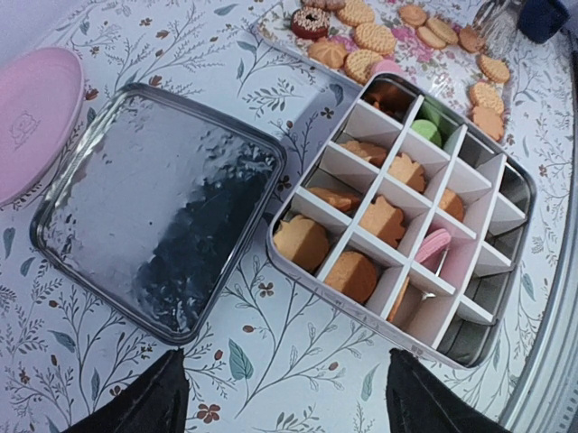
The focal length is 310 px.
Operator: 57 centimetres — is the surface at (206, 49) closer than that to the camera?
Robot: yes
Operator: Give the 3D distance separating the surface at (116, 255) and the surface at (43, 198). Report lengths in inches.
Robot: 4.0 inches
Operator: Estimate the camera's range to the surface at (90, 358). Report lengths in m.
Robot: 0.198 metres
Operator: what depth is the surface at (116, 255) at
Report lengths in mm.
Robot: 222 millimetres
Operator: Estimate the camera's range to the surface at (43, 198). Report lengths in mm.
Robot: 226 millimetres
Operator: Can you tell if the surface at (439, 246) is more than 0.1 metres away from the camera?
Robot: yes
